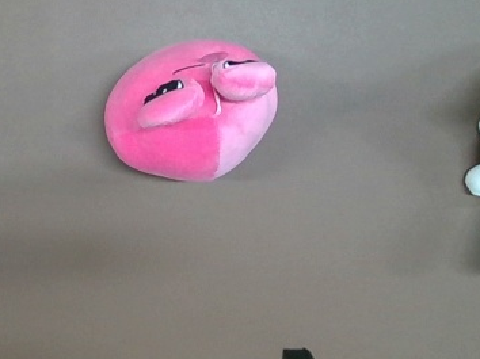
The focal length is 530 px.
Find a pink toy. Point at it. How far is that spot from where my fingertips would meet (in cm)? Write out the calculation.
Where the fingertips would meet: at (128, 358), depth ≈ 16.4 cm
Pink toy: at (189, 111), depth ≈ 47.3 cm
Ahead = object depth − fingertip depth = 47.3 − 16.4 = 30.9 cm
Right of the fingertips ≈ 3.4 cm
Down from the fingertips ≈ -11.0 cm
Distance = √(ahead² + right² + down²) = √(30.9² + 3.4² + (-11.0)²) = 33.0 cm
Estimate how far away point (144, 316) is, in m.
0.685
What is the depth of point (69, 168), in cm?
65.3
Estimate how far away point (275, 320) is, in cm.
68.9
